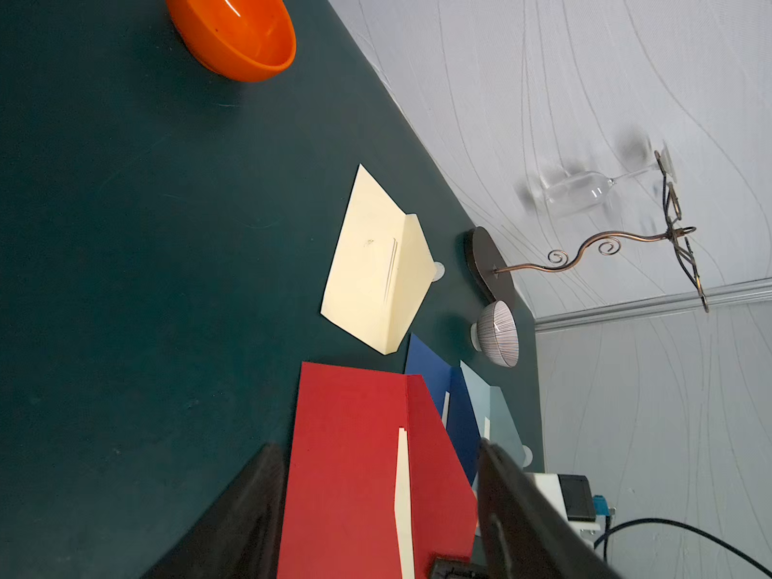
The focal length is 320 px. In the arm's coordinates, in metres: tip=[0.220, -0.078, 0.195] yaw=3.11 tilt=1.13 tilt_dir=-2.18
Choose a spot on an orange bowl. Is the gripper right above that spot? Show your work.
Orange bowl: pixel (238, 34)
Where the gripper would land: (157, 440)
Offset right in the picture ≈ -0.016 m, after correcting for the viewing angle (in raw pixels, the point is right of the landing spot)
Offset up in the picture ≈ 0.339 m
Picture right, in the arm's axes = (cos(yaw), sin(yaw)) = (cos(3.11), sin(3.11)) = (-1.000, 0.032)
Picture up, in the arm's axes = (-sin(yaw), cos(yaw)) = (-0.032, -1.000)
Move = offset right * picture right + offset up * picture up = -0.016 * (-1.000, 0.032) + 0.339 * (-0.032, -1.000) = (0.005, -0.340) m
Goal = tip + move = (0.220, -0.078) + (0.005, -0.340) = (0.225, -0.418) m
Length of the move = sqrt(0.005^2 + (-0.340)^2) = 0.340 m
Lined up (within 0.02 m)? 0.340 >= 0.02, so no
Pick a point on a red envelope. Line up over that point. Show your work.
Red envelope: pixel (356, 406)
Where the gripper would land: (157, 440)
Offset right in the picture ≈ 0.167 m
Offset up in the picture ≈ 0.024 m
Picture right, in the arm's axes = (cos(yaw), sin(yaw)) = (cos(3.11), sin(3.11)) = (-1.000, 0.032)
Picture up, in the arm's axes = (-sin(yaw), cos(yaw)) = (-0.032, -1.000)
Move = offset right * picture right + offset up * picture up = 0.167 * (-1.000, 0.032) + 0.024 * (-0.032, -1.000) = (-0.168, -0.019) m
Goal = tip + move = (0.220, -0.078) + (-0.168, -0.019) = (0.052, -0.097) m
Length of the move = sqrt((-0.168)^2 + (-0.019)^2) = 0.169 m
Lined up before moving (within 0.02 m)? 0.169 >= 0.02, so no
